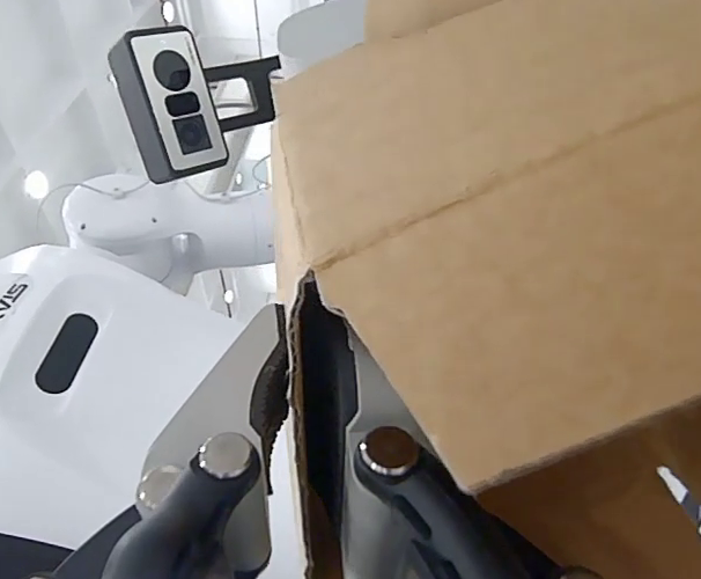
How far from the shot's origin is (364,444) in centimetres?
8.5

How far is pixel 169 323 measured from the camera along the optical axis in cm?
45.6

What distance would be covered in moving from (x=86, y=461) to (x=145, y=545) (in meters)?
0.327

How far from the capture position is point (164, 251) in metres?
0.597

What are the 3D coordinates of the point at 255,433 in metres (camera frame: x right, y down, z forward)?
(-0.017, 0.025, 0.096)

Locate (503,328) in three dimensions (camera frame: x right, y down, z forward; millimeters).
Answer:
(21, 6, 77)

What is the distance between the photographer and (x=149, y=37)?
25.3 cm

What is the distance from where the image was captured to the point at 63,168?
474.4 centimetres

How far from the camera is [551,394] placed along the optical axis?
0.227 ft

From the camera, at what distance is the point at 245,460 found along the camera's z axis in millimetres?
85

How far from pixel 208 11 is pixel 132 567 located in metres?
7.334

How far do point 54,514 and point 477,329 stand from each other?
1.150 feet

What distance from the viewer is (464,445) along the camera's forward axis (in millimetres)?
68

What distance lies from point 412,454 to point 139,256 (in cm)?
55.3

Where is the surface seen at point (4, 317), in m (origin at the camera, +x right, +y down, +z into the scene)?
(-0.245, 0.021, 0.387)

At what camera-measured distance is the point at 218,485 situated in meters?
0.081
